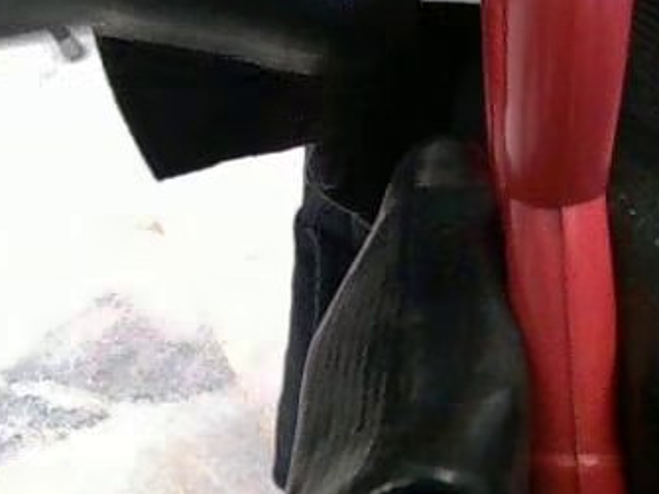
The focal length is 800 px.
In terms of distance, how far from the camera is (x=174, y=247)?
0.938 m

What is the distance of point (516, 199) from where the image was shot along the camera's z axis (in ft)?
0.197

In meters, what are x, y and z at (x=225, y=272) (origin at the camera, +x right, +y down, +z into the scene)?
(-0.116, 0.027, 0.925)

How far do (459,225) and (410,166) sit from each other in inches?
0.69

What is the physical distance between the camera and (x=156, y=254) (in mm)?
930

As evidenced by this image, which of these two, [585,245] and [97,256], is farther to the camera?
[97,256]

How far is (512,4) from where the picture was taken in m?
0.056

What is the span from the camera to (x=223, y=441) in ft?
2.709

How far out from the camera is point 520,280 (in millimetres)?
59

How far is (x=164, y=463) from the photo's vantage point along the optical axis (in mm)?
811

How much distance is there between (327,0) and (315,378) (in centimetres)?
3.6

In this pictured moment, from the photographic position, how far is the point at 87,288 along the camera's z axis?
0.904m

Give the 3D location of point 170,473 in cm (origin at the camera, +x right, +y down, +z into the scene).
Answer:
(-15.2, 21.7, 80.7)

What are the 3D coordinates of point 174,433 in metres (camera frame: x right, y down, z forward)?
(-0.153, 0.184, 0.828)

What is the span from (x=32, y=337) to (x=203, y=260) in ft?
0.637

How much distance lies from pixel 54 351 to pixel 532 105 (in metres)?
0.870

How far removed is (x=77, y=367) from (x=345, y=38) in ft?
2.737

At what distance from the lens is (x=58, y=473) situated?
0.802 m

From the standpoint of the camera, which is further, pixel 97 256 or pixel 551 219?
pixel 97 256

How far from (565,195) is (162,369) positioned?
836 mm

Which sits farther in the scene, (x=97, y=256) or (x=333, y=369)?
(x=97, y=256)
